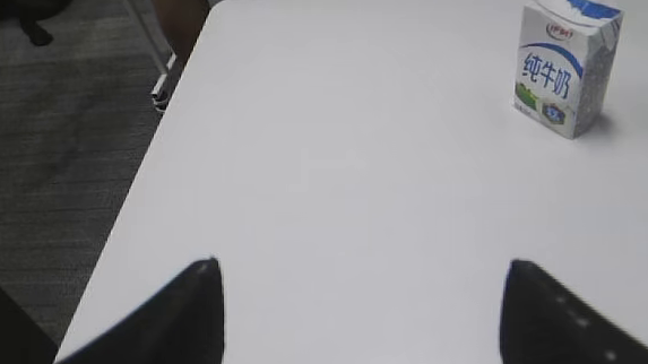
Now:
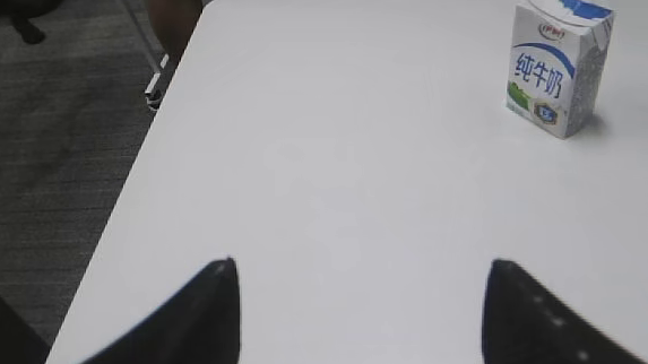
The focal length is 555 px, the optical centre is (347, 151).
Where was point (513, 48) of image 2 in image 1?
[521, 48]
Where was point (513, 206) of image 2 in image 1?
[521, 206]
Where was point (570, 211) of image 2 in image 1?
[578, 212]
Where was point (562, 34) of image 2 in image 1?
[570, 34]
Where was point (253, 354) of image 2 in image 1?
[261, 353]
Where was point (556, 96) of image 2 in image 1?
[564, 96]
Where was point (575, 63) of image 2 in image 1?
[583, 63]
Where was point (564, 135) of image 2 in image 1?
[572, 135]
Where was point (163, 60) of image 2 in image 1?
[170, 61]
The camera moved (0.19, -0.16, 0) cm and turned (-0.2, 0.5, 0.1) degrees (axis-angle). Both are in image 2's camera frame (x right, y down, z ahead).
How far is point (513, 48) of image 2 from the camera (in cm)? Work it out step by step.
In image 1: (521, 48)
Lens distortion: small
Corrected for the turn = (521, 48) rotated by (0.2, -0.5, -0.1) degrees = (516, 46)
Disparity in x = 516 − 513 = 3 px, too small to triangulate
Estimated depth ≈ 45.7 cm
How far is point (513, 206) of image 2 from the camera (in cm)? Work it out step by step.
In image 1: (521, 206)
Lens distortion: small
Corrected for the turn = (521, 206) rotated by (0.2, -0.5, -0.1) degrees = (516, 204)
Disparity in x = 516 − 513 = 3 px, too small to triangulate
Estimated depth ≈ 42.4 cm
